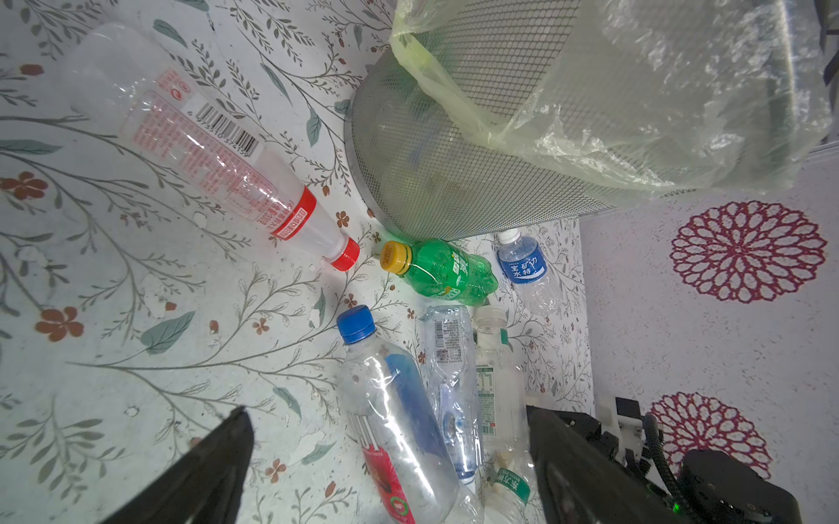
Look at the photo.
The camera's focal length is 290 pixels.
As the frame is displayed, does the blue-labelled bottle located at (522, 268) sit down or up from the red-capped bottle located at (195, 136)?
Down.

gripper goes 30 centimetres forward, fingertips past the green bottle located at (450, 271)? Answer yes or no.
Yes.

Looking at this image, if the gripper moves 20 centimetres forward, will the fingertips stop short of the red-capped bottle located at (195, 136)? Answer yes or no.
No.

State which side of the image the blue-labelled bottle located at (522, 268) should be moved toward to align with the gripper.
Left.

Relative position in the image: is the red-capped bottle located at (195, 136) right or left of the blue-labelled bottle located at (522, 268)?
Left.

The gripper should back off from the green bottle located at (450, 271); which way should it move sideways?
Left.

vertically in the picture, does the green bottle located at (450, 271) go down or up to reach the red-capped bottle located at (195, 136)?
Up.

